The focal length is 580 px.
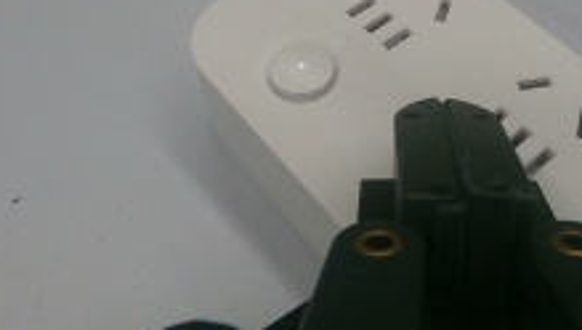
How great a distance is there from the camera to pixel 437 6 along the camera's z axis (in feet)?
0.44

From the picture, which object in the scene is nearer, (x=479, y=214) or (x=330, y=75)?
(x=479, y=214)

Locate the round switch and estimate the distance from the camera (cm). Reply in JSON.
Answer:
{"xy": [298, 70], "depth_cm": 12.7}

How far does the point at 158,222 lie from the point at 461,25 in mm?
88

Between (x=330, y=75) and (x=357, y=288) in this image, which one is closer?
(x=357, y=288)

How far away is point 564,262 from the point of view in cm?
6.4

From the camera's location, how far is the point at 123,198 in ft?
0.51

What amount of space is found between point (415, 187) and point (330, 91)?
0.05m

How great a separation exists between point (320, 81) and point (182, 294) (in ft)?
0.19

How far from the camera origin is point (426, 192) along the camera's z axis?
0.241 ft

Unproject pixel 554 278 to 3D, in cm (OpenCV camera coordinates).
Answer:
(2.9, 1.3, 6.2)

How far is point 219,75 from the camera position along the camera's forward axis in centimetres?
12.9

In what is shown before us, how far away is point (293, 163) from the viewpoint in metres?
0.12

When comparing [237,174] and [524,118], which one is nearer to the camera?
[524,118]

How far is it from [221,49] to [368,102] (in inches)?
1.41

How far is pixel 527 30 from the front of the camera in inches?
5.03

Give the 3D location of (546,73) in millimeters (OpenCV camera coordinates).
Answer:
(57, -20, 121)

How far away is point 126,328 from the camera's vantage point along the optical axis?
0.14 m
